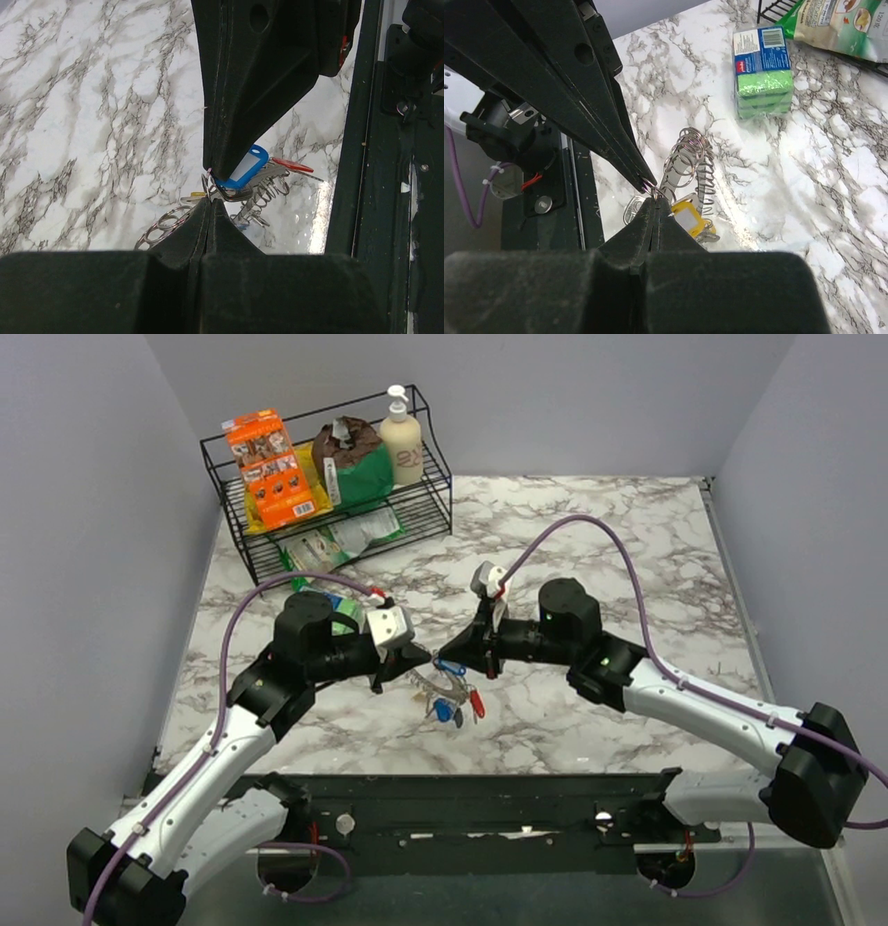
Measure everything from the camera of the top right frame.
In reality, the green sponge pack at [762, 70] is 7.5 centimeters wide.
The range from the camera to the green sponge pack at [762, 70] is 37.5 centimeters.
